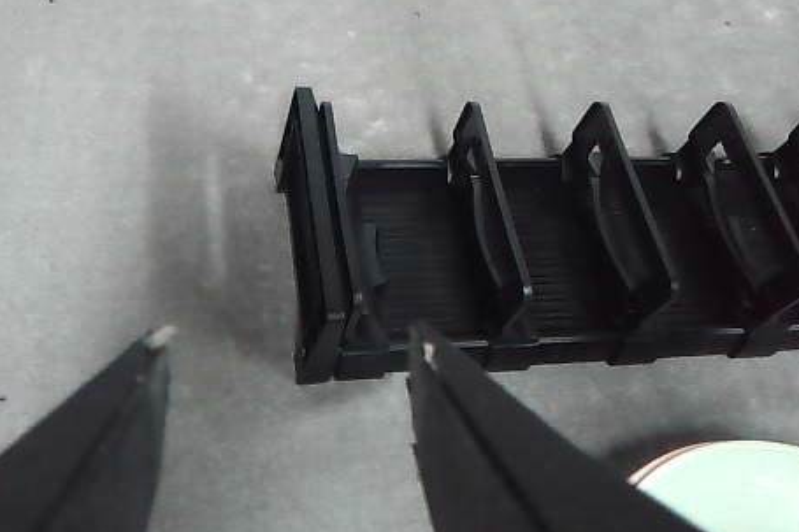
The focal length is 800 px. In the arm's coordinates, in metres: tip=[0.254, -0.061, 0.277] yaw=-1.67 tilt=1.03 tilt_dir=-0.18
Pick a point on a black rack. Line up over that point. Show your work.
Black rack: at (583, 255)
Where the gripper would land: below the picture
Gap right in the picture ≈ 0.187 m
Gap up in the picture ≈ 0.170 m
Picture right, in the arm's axes = (cos(yaw), sin(yaw)) = (cos(-1.67), sin(-1.67)) = (-0.099, -0.995)
Picture up, in the arm's axes = (-sin(yaw), cos(yaw)) = (0.995, -0.099)
Move = gap right · picture right + gap up · picture up = 0.187 · (-0.099, -0.995) + 0.170 · (0.995, -0.099) = (0.151, -0.203) m
Target = tip + move = (0.254, -0.061) + (0.151, -0.203) = (0.405, -0.264) m
Length of the move = √(0.151² + (-0.203)²) = 0.253 m
Lined up before moving (within 0.02 m)? 0.253 ≥ 0.02, so no
